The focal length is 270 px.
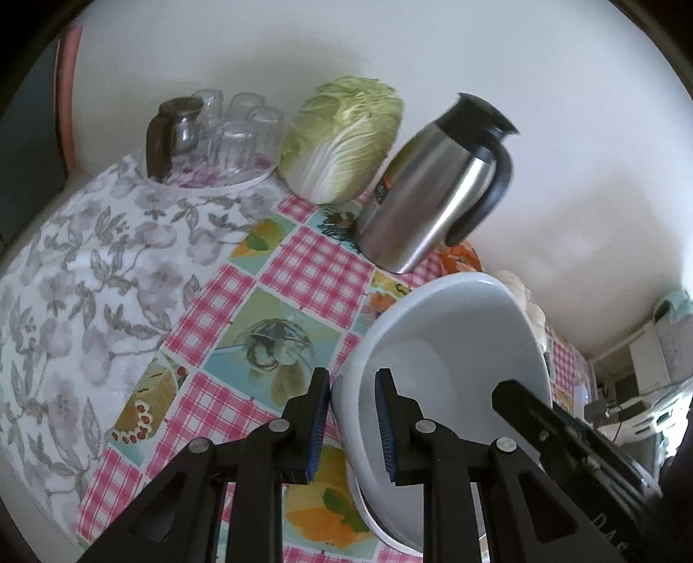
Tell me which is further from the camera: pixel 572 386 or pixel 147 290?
pixel 572 386

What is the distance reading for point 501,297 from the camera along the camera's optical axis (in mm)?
111

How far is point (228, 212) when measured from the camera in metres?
0.331

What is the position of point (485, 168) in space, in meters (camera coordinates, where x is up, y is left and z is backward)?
(0.162, -0.160, -0.256)

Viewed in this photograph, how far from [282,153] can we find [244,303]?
223 millimetres

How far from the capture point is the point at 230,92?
1.270 feet

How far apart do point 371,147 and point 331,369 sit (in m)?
0.275

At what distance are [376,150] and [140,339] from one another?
0.357 metres

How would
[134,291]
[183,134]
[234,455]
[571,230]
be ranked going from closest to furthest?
1. [234,455]
2. [134,291]
3. [183,134]
4. [571,230]

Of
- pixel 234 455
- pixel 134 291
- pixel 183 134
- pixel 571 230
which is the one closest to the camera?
pixel 234 455

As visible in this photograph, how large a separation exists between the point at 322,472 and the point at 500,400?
19.0cm

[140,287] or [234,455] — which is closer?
[234,455]

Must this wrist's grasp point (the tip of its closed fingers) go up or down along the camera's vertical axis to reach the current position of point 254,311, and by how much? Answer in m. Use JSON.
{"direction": "up", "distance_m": 0.027}

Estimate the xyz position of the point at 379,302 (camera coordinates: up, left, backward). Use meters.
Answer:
(0.003, -0.039, -0.356)

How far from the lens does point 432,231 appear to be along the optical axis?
0.336 metres

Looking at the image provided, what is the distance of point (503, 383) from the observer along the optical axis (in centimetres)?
11.3

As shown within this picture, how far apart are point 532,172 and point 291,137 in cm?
42.8

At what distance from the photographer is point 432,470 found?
59mm

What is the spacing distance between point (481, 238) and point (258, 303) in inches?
18.47

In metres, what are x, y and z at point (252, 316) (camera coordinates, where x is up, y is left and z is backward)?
(-0.013, 0.107, -0.277)

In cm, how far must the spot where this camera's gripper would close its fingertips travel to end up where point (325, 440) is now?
15.2

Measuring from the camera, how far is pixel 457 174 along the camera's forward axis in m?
0.268

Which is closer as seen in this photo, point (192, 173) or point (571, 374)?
point (192, 173)

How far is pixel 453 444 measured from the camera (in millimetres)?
67

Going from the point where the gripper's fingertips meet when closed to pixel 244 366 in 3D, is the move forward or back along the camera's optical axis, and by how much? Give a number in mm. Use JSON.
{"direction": "forward", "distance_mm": 116}

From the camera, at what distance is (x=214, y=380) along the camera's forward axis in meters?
0.227

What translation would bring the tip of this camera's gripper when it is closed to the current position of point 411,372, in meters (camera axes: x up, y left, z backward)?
(-0.004, -0.035, -0.015)
